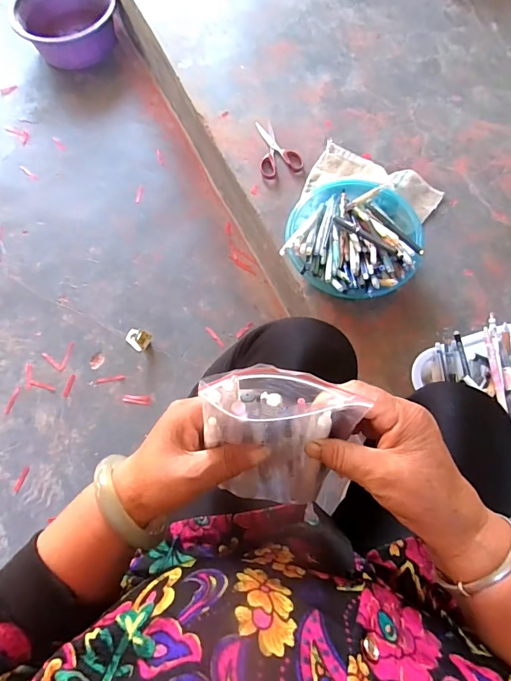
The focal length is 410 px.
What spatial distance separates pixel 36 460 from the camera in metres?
0.827

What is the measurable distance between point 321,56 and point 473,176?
1.480ft

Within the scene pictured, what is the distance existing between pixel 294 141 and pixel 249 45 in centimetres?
31.4

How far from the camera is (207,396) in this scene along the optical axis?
0.849ft

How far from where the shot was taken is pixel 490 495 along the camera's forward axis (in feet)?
1.362

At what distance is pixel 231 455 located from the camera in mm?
278

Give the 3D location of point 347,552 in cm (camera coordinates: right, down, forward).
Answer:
(8.2, 19.0, 36.4)

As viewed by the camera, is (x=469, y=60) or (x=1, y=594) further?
(x=469, y=60)

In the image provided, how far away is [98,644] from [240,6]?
4.125 ft

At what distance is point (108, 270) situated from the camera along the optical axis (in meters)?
0.976

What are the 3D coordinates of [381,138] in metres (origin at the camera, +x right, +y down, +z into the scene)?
(0.266, -0.424, 0.854)

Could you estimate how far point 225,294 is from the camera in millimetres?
942

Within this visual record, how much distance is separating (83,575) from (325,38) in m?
1.135

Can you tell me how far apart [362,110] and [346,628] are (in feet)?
3.089

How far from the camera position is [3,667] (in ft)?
0.863

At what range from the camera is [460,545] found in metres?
0.251

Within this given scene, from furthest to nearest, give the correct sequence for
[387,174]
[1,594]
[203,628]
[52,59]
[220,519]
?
[52,59], [387,174], [220,519], [1,594], [203,628]

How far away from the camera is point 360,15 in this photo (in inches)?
38.20

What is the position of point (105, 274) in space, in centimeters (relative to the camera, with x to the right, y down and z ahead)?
(-35.9, -15.8, 97.3)

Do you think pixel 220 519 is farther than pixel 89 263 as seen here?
No

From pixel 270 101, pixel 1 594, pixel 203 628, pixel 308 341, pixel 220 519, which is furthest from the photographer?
pixel 270 101

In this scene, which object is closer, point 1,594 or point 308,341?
point 1,594

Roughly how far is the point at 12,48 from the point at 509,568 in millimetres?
1620
